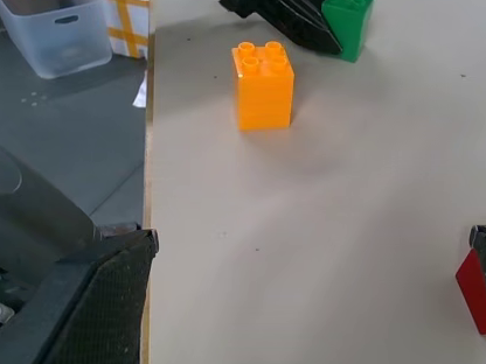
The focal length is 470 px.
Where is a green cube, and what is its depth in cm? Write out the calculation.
Pixel: (347, 8)
Opposite edges: (327, 19), (365, 28)
Span in pixels = √((365 - 327)² + (28 - 19)²) = 39 px
Actual span ≈ 2.7 cm
Distance from the camera = focal length × actual span / span in pixels = 470 × 2.7 / 39 = 32.5 cm
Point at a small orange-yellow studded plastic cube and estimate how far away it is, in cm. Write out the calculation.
Pixel: (264, 69)
Opposite edges: (262, 47), (267, 128)
Span in pixels = √((267 - 262)² + (128 - 47)²) = 81 px
Actual span ≈ 4.7 cm
Distance from the camera = focal length × actual span / span in pixels = 470 × 4.7 / 81 = 27.3 cm
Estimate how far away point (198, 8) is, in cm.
37.6
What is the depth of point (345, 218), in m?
0.236
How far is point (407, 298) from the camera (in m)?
0.205
